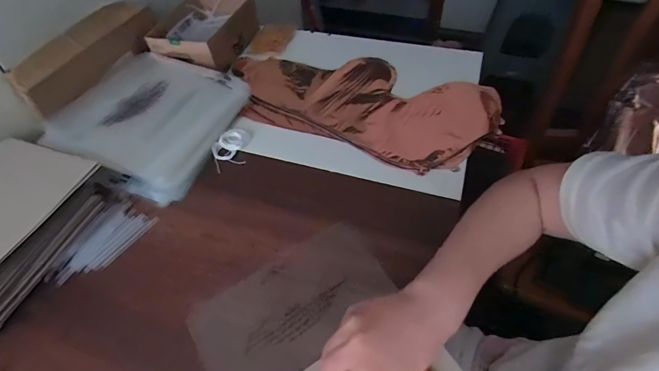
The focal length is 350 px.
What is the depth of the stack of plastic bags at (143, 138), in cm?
52.3
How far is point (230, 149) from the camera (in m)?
0.498
